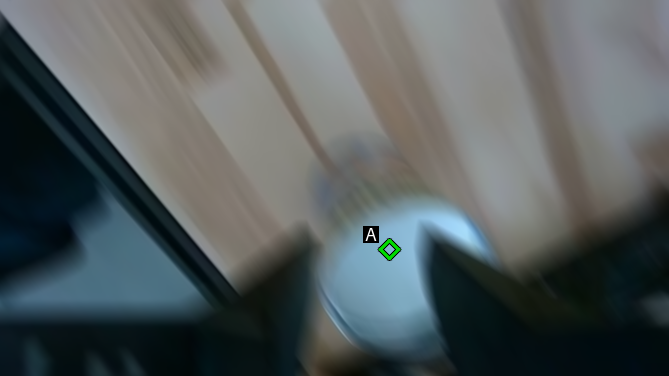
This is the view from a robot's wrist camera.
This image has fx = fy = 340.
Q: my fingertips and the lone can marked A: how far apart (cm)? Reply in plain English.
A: About 1.7 cm straight-line.
